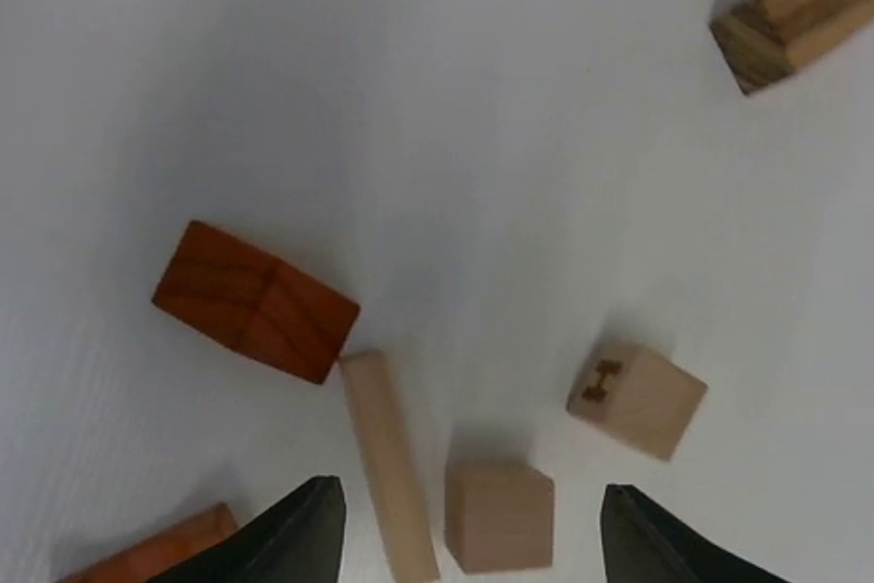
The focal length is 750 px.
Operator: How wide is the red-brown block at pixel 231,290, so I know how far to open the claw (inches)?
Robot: 1.1 inches
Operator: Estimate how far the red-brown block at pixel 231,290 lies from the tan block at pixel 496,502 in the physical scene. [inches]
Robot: 4.0 inches
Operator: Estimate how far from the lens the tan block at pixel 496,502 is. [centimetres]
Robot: 23.2 centimetres
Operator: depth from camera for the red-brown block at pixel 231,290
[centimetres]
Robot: 21.3 centimetres
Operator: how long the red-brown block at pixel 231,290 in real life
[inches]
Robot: 2.2 inches
